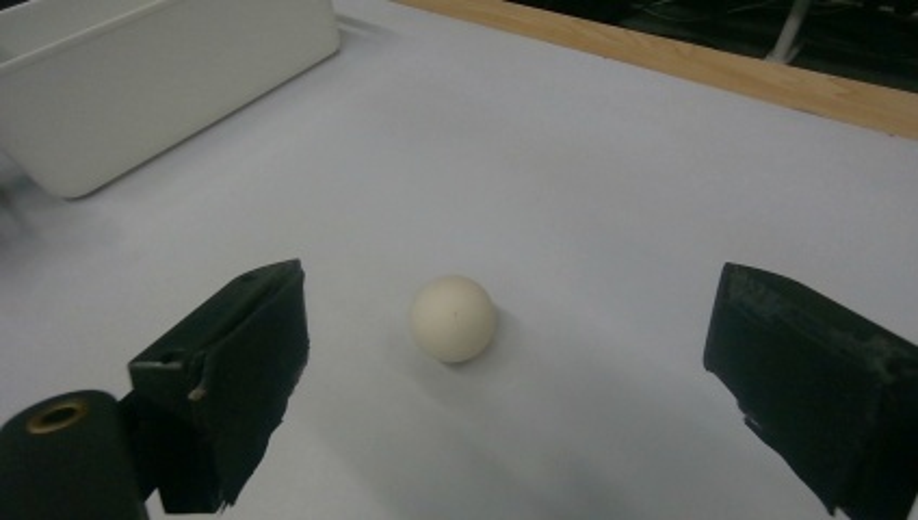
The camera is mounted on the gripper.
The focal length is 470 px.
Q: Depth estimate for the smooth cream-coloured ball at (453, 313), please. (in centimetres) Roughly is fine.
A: 20 cm
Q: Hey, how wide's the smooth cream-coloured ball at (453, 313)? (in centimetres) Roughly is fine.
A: 4 cm
